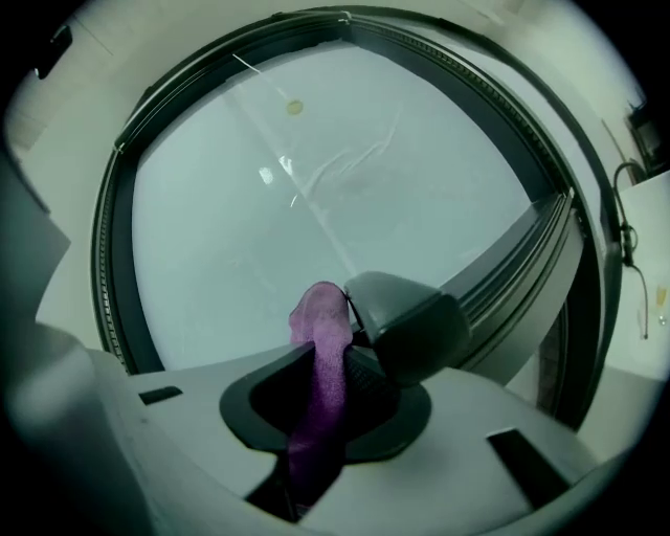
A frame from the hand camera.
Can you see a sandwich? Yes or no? no
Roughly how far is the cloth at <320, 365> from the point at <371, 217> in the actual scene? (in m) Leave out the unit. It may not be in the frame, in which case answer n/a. 0.161
